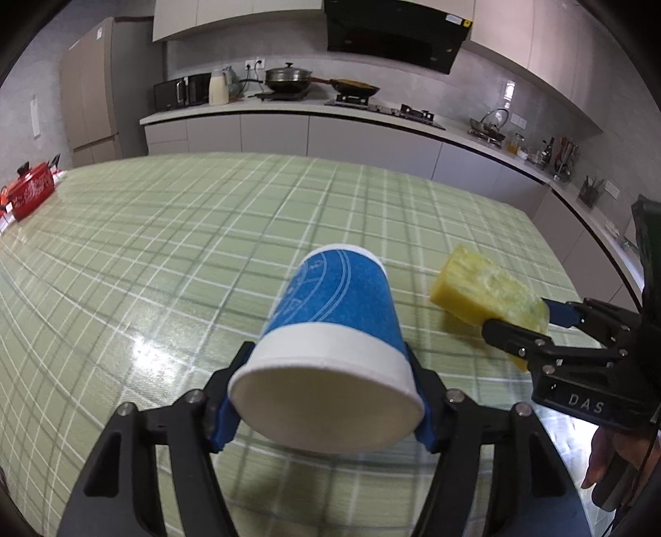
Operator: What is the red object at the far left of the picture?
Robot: A red pot with a lid
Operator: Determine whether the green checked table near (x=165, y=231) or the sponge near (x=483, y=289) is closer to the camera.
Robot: The sponge is in front.
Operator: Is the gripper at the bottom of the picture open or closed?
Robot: It is partly open, with its jaws on either side of the item it holds.
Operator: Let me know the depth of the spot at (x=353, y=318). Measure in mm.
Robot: It's roughly 77 millimeters from the lens.
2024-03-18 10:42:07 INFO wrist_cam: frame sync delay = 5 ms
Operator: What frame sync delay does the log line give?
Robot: 5 ms
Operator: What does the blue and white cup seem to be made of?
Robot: Paper
